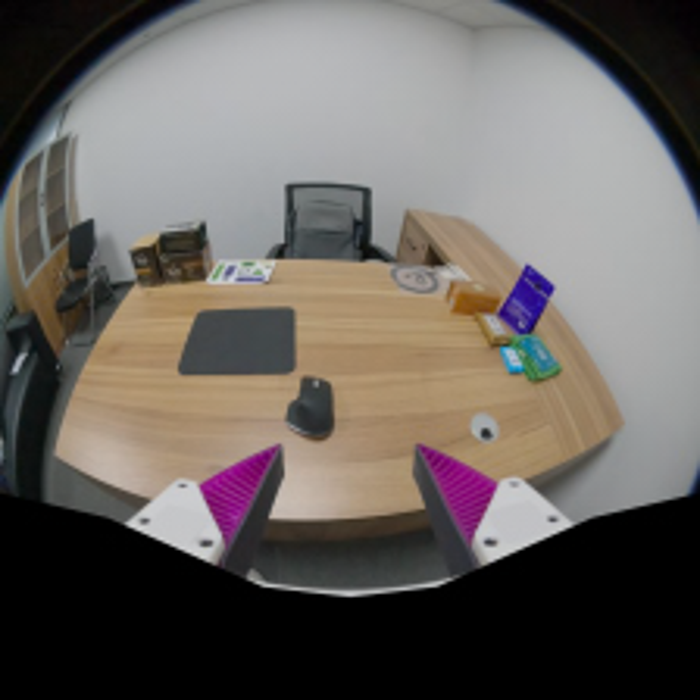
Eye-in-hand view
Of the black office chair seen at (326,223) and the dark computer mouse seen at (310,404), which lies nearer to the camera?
The nearer one is the dark computer mouse.

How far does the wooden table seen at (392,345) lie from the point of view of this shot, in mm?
Roughly 619 mm from the viewpoint.

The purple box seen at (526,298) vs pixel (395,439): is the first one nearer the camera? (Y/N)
N.

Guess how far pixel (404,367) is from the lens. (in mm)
Roughly 576 mm from the viewpoint.

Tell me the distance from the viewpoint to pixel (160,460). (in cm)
About 34.9 cm from the camera.

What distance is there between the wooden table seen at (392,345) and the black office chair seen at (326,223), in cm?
~78.5 cm

